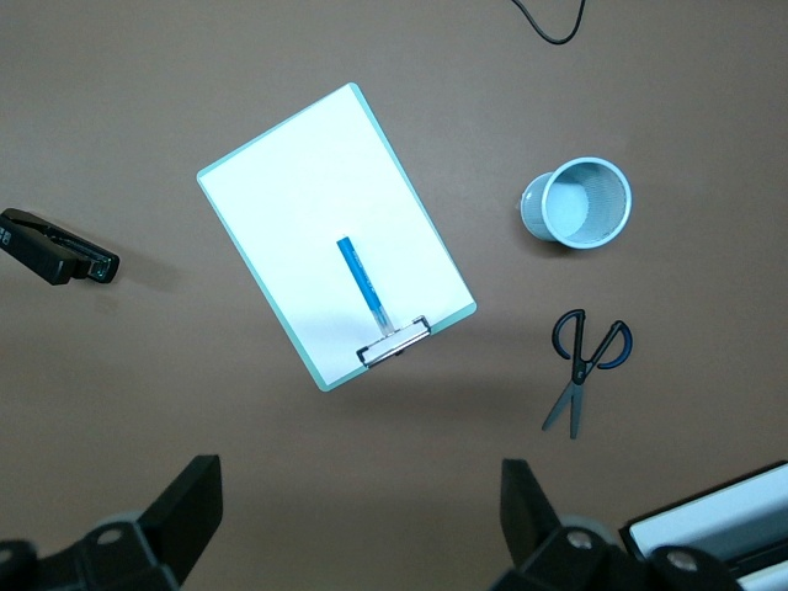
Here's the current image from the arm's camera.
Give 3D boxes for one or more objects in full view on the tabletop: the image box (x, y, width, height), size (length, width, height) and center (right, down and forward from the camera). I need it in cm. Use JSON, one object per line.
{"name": "light blue mesh cup", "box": [521, 156, 111, 93], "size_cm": [9.3, 9.0, 9.9], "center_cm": [19.1, -9.7, 51.9]}

